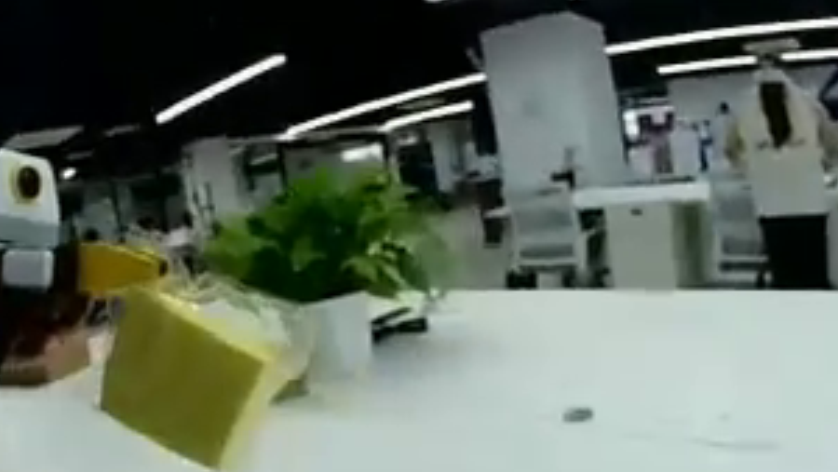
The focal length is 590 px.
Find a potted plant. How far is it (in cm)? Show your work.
Pixel: (342, 236)
Edge pixels: (290, 300), (404, 189)
Apparent span = √((404 − 290)² + (300 − 189)²) = 159 px
Actual span ≈ 25.2 cm
Distance = focal length × actual span / apparent span = 590 × 25.2 / 159 = 93.5 cm
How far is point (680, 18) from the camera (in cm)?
502.2
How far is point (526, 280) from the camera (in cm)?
366.0
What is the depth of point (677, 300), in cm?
100.0
